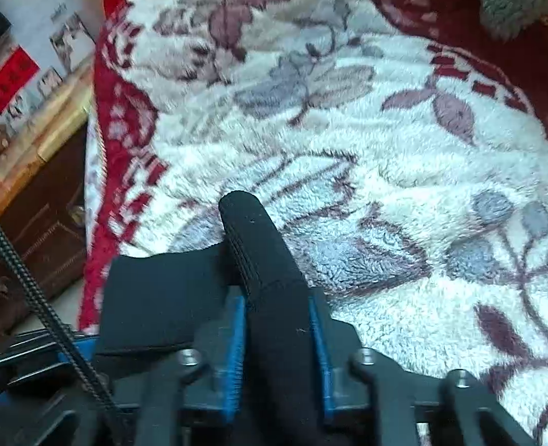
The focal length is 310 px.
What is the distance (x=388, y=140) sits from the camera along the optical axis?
18.1cm

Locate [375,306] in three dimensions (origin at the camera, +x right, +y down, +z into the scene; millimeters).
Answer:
(43, 36, 125)

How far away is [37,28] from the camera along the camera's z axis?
113.8cm

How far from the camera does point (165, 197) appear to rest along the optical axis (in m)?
0.230

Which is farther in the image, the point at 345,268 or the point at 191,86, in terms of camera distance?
the point at 191,86

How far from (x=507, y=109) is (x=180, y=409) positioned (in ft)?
0.819

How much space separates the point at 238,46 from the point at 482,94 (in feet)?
0.849

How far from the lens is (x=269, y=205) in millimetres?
180

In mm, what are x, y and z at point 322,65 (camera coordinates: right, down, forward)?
(47, -151, 273)

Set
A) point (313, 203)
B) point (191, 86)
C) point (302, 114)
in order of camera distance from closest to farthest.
point (313, 203), point (302, 114), point (191, 86)

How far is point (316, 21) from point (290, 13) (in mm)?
31

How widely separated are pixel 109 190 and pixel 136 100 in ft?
0.398

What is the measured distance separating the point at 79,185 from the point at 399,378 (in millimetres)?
761

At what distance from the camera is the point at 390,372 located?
0.071 metres

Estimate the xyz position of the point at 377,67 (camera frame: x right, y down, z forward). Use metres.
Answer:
(0.092, -0.137, 0.242)

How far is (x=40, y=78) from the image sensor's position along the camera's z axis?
1.346 metres

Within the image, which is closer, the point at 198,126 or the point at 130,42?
the point at 198,126

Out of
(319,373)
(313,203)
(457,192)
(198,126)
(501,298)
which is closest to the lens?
(319,373)

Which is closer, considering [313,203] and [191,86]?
[313,203]

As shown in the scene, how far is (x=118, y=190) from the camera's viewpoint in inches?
11.07

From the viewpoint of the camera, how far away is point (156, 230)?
212 mm

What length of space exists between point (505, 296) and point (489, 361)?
0.030 meters

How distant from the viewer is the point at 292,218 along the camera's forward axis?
0.167 metres
